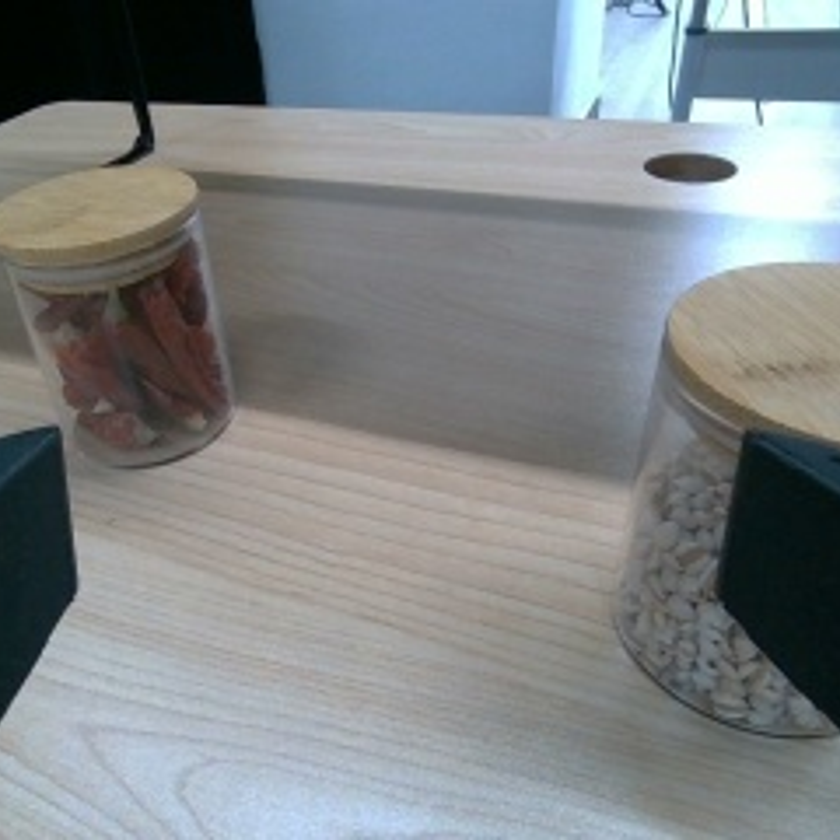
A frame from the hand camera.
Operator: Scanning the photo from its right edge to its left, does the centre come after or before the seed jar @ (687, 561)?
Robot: after
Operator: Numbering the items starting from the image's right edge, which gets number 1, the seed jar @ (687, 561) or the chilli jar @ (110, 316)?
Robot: the seed jar
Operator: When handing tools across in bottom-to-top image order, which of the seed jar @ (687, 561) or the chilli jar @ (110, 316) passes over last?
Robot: the chilli jar
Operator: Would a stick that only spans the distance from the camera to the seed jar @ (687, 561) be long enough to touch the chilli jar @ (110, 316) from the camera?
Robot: no
